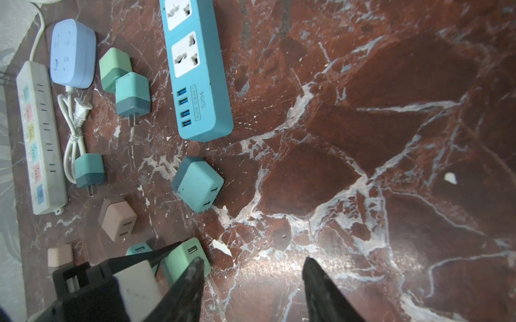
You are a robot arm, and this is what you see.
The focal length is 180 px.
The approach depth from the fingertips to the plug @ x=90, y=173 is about 19.3 centimetres.
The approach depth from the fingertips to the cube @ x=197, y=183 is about 9.5 centimetres.
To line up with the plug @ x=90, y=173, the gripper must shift left.
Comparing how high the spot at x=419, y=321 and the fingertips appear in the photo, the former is lower.
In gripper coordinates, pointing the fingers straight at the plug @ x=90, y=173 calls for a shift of 25.3 centimetres to the left and 5.9 centimetres down.
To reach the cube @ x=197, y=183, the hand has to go left.
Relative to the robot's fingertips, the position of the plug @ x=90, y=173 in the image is higher.
